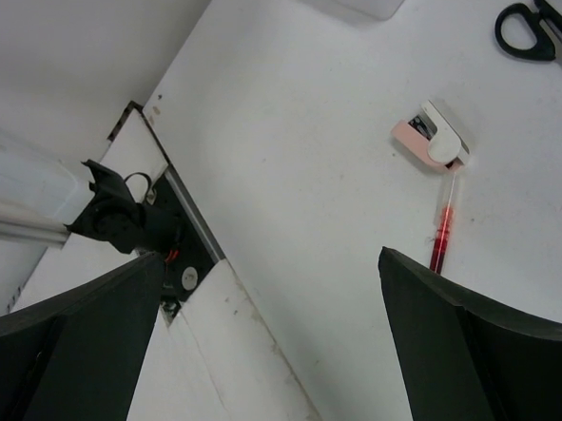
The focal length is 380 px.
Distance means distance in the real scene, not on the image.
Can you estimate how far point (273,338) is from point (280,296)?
4.4cm
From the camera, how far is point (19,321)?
8.1cm
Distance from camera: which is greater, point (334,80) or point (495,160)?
point (334,80)
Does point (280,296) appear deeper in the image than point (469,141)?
yes
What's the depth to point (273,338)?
38.6cm
